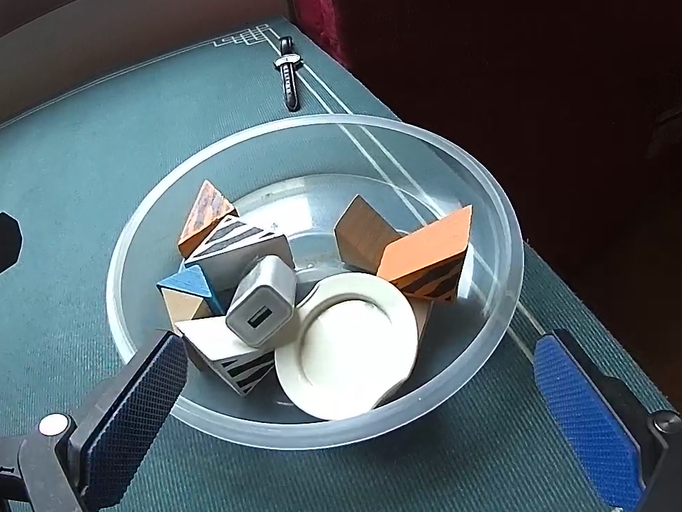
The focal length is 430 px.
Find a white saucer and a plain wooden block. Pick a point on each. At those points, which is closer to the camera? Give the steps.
White saucer: pixel (351, 355), depth ≈ 17.3 cm
Plain wooden block: pixel (362, 233), depth ≈ 23.5 cm
Comparison: 17.3 < 23.5
Closer: white saucer
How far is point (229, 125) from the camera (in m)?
0.373
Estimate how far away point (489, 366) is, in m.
0.192
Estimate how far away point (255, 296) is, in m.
0.177
